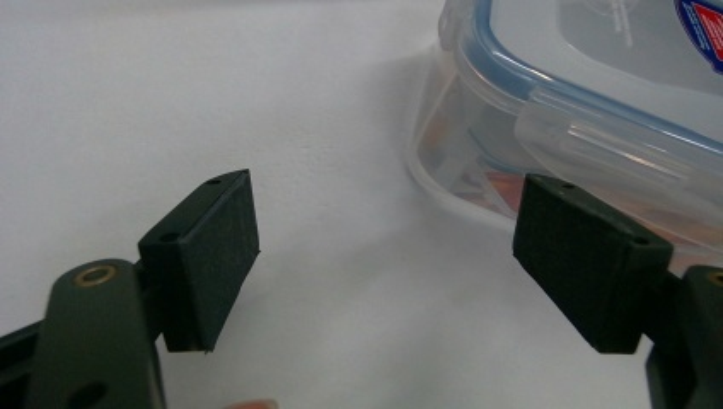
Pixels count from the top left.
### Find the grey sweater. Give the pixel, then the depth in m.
no grey sweater in this image

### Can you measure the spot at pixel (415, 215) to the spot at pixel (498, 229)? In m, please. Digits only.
0.038

